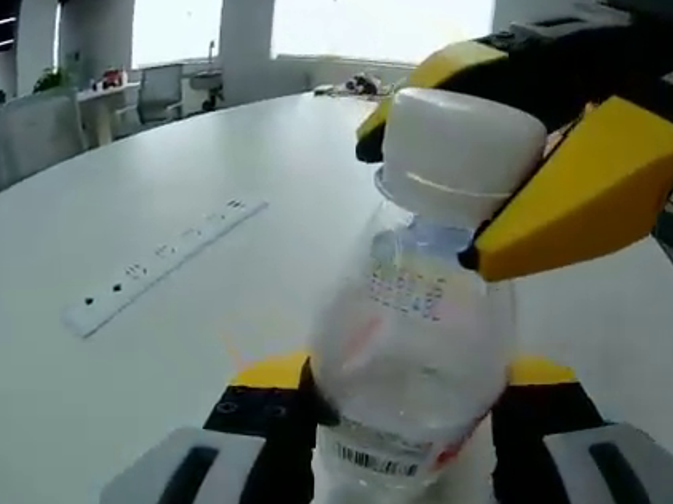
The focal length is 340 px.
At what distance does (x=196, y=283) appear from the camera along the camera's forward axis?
28.9 centimetres

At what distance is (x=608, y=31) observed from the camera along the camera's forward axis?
6.4cm

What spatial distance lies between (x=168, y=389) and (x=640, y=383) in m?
0.344

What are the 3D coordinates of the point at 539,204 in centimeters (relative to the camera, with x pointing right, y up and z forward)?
(3.0, 0.6, 4.2)

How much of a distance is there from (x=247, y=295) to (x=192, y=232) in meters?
0.134

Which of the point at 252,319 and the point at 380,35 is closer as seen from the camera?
the point at 252,319

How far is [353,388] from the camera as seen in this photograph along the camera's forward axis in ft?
0.264

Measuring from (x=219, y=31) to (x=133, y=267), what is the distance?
3172 millimetres

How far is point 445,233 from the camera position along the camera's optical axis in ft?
0.195

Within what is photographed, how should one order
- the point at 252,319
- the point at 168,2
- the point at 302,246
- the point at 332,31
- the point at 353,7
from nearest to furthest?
the point at 252,319 → the point at 302,246 → the point at 353,7 → the point at 332,31 → the point at 168,2

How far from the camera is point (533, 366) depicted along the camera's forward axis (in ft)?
0.295

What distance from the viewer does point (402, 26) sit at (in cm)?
195.4

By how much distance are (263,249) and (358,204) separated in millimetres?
152

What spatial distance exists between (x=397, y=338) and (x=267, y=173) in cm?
49.1

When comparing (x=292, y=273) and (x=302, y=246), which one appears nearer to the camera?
(x=292, y=273)

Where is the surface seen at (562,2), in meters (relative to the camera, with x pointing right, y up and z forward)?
(1.397, 1.612, 1.348)

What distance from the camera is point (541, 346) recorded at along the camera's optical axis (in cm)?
22.2

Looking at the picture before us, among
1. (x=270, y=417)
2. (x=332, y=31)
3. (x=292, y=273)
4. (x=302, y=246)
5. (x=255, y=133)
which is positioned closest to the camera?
(x=270, y=417)

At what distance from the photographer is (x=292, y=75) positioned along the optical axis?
247.2 centimetres

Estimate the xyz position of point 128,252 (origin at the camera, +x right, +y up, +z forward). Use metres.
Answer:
(-0.231, -0.009, 0.319)

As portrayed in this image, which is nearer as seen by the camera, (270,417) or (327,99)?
(270,417)

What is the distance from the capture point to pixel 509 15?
1.574 metres

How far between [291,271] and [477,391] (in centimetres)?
24.9
